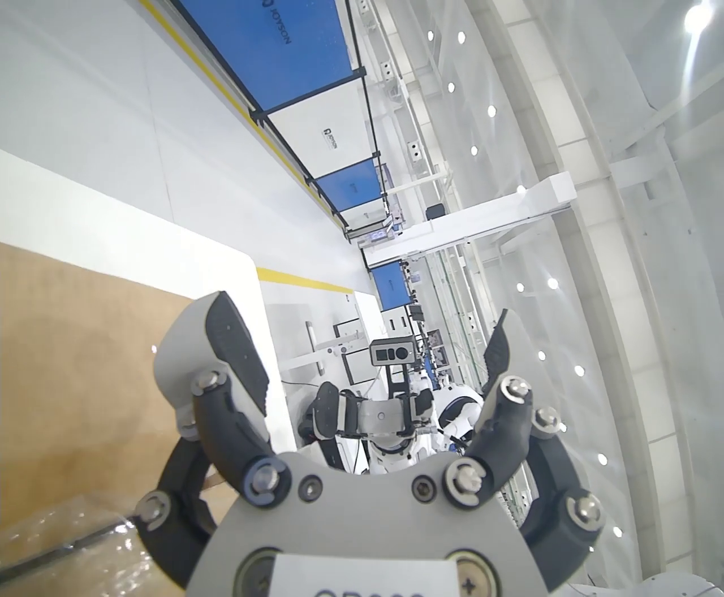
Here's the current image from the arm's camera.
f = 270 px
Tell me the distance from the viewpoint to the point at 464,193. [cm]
780.5 centimeters or so.
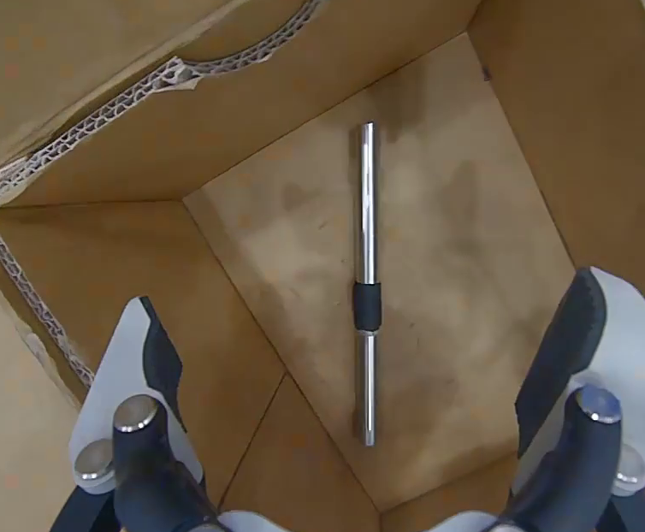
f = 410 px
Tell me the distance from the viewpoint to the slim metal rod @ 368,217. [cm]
26.8 centimeters or so.
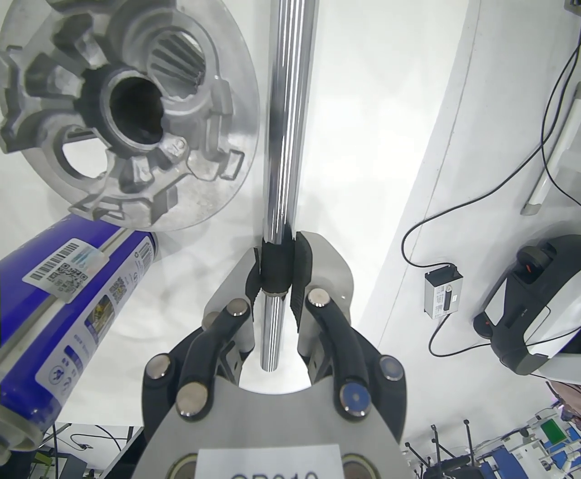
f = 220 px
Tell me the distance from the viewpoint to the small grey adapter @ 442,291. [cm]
86.1 centimeters or so.
